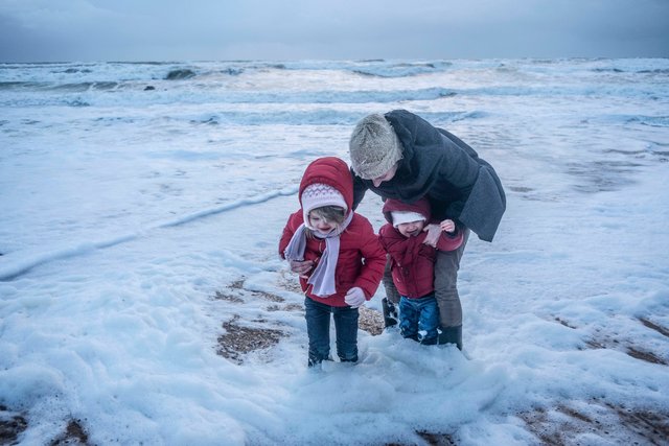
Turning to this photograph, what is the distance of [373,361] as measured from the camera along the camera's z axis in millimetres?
2771

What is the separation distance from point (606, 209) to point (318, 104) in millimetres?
14577

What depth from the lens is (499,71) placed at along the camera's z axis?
99.1 feet

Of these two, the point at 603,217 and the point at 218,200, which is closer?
the point at 603,217

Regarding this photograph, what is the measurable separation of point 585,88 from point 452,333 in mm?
22858

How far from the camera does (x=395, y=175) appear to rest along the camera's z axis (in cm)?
232

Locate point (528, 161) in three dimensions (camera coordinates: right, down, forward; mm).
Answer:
(3759, -1195, 8305)

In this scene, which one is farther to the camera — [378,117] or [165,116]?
[165,116]

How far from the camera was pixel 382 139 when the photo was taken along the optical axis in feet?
6.87

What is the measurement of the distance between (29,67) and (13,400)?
48.3m

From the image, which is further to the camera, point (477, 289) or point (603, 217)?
point (603, 217)

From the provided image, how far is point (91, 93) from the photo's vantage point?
22.1m

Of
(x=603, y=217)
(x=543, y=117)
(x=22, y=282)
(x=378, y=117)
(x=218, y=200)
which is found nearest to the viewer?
(x=378, y=117)

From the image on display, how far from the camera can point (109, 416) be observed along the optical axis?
2.29 m

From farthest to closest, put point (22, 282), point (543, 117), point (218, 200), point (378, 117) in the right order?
point (543, 117), point (218, 200), point (22, 282), point (378, 117)

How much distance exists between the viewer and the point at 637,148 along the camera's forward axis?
9.17 m

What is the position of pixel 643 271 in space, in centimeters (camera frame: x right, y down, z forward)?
(281, 44, 390)

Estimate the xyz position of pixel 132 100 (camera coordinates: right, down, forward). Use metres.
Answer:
(-9.59, -5.80, 20.31)

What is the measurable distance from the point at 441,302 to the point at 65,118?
53.4ft

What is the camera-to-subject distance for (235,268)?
4.28m

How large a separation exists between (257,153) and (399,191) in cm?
766

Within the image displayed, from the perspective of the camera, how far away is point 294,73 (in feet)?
107

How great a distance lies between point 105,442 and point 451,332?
2014mm
